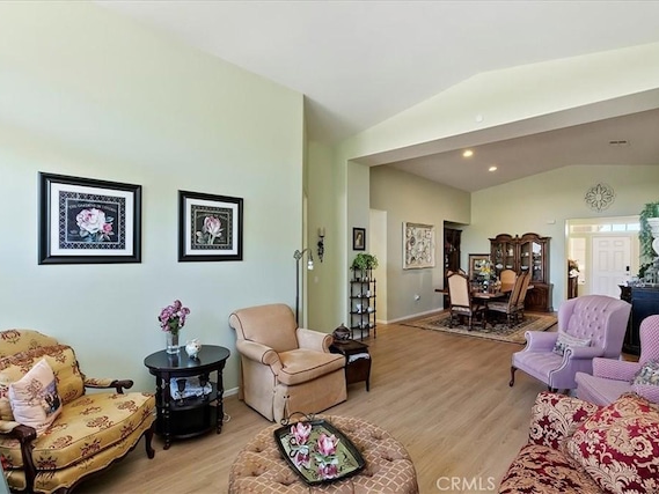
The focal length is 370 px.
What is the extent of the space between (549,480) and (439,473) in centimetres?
101

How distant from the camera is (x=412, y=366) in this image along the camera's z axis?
4675 mm

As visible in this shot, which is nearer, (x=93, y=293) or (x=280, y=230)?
(x=93, y=293)

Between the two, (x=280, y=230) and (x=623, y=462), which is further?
(x=280, y=230)

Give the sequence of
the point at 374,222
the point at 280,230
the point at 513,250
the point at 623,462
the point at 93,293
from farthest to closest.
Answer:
the point at 513,250, the point at 374,222, the point at 280,230, the point at 93,293, the point at 623,462

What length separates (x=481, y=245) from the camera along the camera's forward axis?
9.76 m

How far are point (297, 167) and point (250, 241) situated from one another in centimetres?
107

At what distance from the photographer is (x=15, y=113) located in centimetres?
258

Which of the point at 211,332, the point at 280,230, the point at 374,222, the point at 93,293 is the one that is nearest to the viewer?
the point at 93,293

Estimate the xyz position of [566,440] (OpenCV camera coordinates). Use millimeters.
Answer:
(1180, 960, 1798)

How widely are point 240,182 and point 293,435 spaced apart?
8.69ft

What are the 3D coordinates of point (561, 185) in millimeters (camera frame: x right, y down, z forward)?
(5415, -1434, 8463)

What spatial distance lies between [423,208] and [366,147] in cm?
325

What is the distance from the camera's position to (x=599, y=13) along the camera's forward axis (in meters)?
2.89

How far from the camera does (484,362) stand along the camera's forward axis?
480 cm

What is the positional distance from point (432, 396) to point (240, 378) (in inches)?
75.9

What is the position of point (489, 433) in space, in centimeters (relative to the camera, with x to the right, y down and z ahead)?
(128, 149, 292)

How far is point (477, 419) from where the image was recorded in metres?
3.17

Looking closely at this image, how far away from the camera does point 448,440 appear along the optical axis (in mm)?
2823

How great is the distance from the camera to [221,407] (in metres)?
2.99

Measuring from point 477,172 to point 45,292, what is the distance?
8045 millimetres

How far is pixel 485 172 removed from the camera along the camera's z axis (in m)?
8.38

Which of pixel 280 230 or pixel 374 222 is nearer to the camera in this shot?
pixel 280 230
